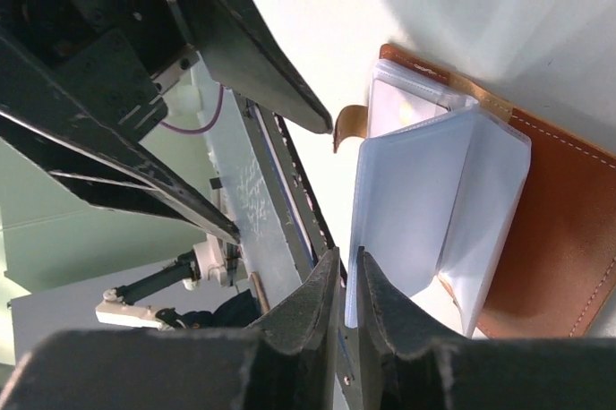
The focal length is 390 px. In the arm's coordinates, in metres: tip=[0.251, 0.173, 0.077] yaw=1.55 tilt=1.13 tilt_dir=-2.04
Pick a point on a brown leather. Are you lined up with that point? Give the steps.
Brown leather: at (594, 200)
Going straight down, the gripper lands at: (399, 243)
Error right in the image ≈ 0.048 m
Error up in the image ≈ 0.032 m
Image right, in the arm's axes = (cos(yaw), sin(yaw)) = (cos(1.55), sin(1.55)) = (0.021, 1.000)
Image up, in the arm's axes = (-sin(yaw), cos(yaw)) = (-1.000, 0.021)
Move = error right * image right + error up * image up = 0.048 * (0.021, 1.000) + 0.032 * (-1.000, 0.021) = (-0.031, 0.049) m
New position = tip + move = (0.251, 0.173) + (-0.031, 0.049) = (0.220, 0.222) m
Length of the move = sqrt((-0.031)^2 + 0.049^2) = 0.058 m
Lined up (within 0.02 m)? 0.058 >= 0.02, so no
